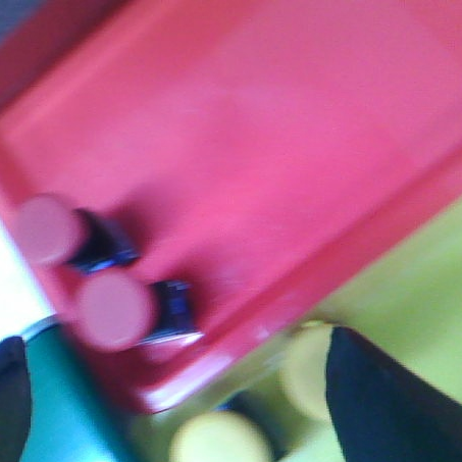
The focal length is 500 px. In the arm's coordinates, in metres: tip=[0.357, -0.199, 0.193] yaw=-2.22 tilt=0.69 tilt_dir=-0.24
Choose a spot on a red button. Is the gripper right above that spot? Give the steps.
Red button: pixel (117, 306)
Where the gripper would land: (285, 369)
Gap right in the picture ~ -0.060 m
Gap up in the picture ~ 0.028 m
Picture right, in the arm's axes = (cos(yaw), sin(yaw)) = (cos(-2.22), sin(-2.22)) = (-0.605, -0.797)
Picture up, in the arm's axes = (-sin(yaw), cos(yaw)) = (0.797, -0.605)
Move = gap right * picture right + gap up * picture up = -0.060 * (-0.605, -0.797) + 0.028 * (0.797, -0.605) = (0.059, 0.031) m
Target = tip + move = (0.357, -0.199) + (0.059, 0.031) = (0.416, -0.168) m
Distance to move = sqrt(0.059**2 + 0.031**2) = 0.067 m
Lined up (within 0.02 m)? 0.067 >= 0.02, so no
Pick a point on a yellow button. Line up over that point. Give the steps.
Yellow button: pixel (219, 449)
Where the gripper would land: (285, 369)
Gap right in the picture ~ -0.019 m
Gap up in the picture ~ -0.031 m
Picture right, in the arm's axes = (cos(yaw), sin(yaw)) = (cos(-2.22), sin(-2.22)) = (-0.605, -0.797)
Picture up, in the arm's axes = (-sin(yaw), cos(yaw)) = (0.797, -0.605)
Move = gap right * picture right + gap up * picture up = -0.019 * (-0.605, -0.797) + (-0.031) * (0.797, -0.605) = (-0.013, 0.034) m
Target = tip + move = (0.357, -0.199) + (-0.013, 0.034) = (0.344, -0.165) m
Distance to move = sqrt((-0.013)**2 + 0.034**2) = 0.036 m
Lined up already (within 0.02 m)? 0.036 >= 0.02, so no
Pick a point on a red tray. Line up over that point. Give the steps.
Red tray: pixel (266, 142)
Where the gripper would land: (285, 369)
Gap right in the picture ~ 0.000 m
Gap up in the picture ~ 0.129 m
Picture right, in the arm's axes = (cos(yaw), sin(yaw)) = (cos(-2.22), sin(-2.22)) = (-0.605, -0.797)
Picture up, in the arm's axes = (-sin(yaw), cos(yaw)) = (0.797, -0.605)
Move = gap right * picture right + gap up * picture up = 0.000 * (-0.605, -0.797) + 0.129 * (0.797, -0.605) = (0.103, -0.078) m
Target = tip + move = (0.357, -0.199) + (0.103, -0.078) = (0.460, -0.277) m
Distance to move = sqrt(0.103**2 + (-0.078)**2) = 0.129 m
Lined up already (within 0.02 m)? 0.129 >= 0.02, so no
